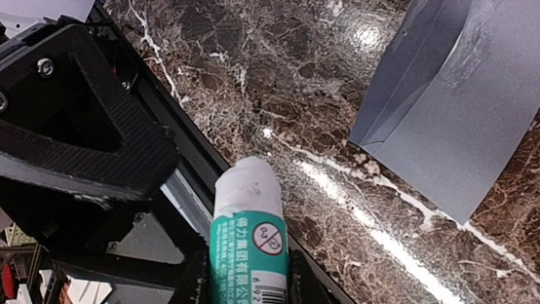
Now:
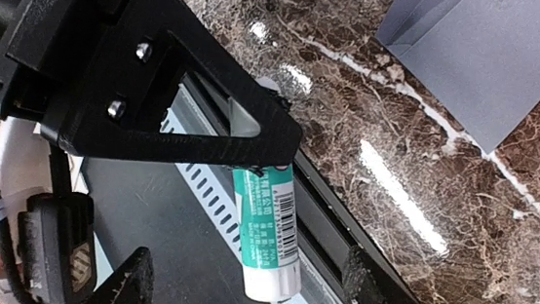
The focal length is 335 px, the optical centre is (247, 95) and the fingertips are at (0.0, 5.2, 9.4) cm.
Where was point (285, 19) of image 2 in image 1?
[276, 132]
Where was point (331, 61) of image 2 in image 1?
[317, 165]
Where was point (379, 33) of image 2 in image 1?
[352, 135]
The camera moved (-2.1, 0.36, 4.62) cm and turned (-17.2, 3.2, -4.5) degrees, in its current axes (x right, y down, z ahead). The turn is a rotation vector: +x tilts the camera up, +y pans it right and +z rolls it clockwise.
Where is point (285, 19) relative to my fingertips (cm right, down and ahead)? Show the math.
Match in image 1: (276, 132)
Lens distortion: small
Without the rotation = (276, 132) rotated by (17.2, -3.2, 4.5) degrees = (258, 32)
Parallax in x = 258 - 285 = -27 px
Pixels from centre = 258 - 247 = 11 px
Depth = (focal length * move right - pixels from centre * move ahead) / parallax = (335 * (-2.1) - 11 * 4.62) / (-27) = (-703.5 - 50.82) / (-27) = -754.32 / (-27) = 27.9 cm
Right of the camera = (x - centre x) * depth / focal length = (285 - 247) * 27.9 / 335 = 3.2 cm
Down from the camera = (y - centre y) * depth / focal length = (19 - 95) * 27.9 / 335 = -6.3 cm
From the fingertips = (right, down, depth) - fingertips = (3.2, -6.3, 27.9) - (0.0, 5.2, 9.4) = (3.2, -11.5, 18.5) cm
Between the fingers? no
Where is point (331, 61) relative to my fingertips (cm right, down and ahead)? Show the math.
Match in image 1: (317, 165)
Lens distortion: small
Without the rotation = (317, 165) rotated by (17.2, -3.2, 4.5) degrees = (295, 68)
Parallax in x = 295 - 331 = -36 px
Pixels from centre = 295 - 247 = 48 px
Depth = (focal length * move right - pixels from centre * move ahead) / parallax = (335 * (-2.1) - 48 * 4.62) / (-36) = (-703.5 - 221.76) / (-36) = -925.26 / (-36) = 25.7 cm
Right of the camera: about 6.6 cm
Down from the camera: about -2.6 cm
From the fingertips = (right, down, depth) - fingertips = (6.6, -2.6, 25.7) - (0.0, 5.2, 9.4) = (6.6, -7.8, 16.3) cm
Between the fingers? no
